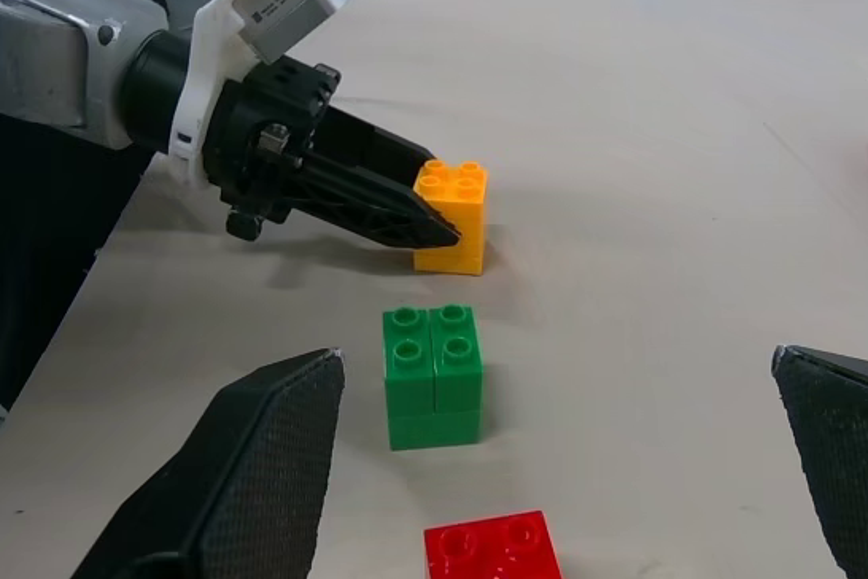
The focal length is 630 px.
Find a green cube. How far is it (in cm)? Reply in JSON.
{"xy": [404, 325], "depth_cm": 20.0}
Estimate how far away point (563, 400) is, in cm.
23.1
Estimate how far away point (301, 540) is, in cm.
8.0
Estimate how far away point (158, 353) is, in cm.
23.1
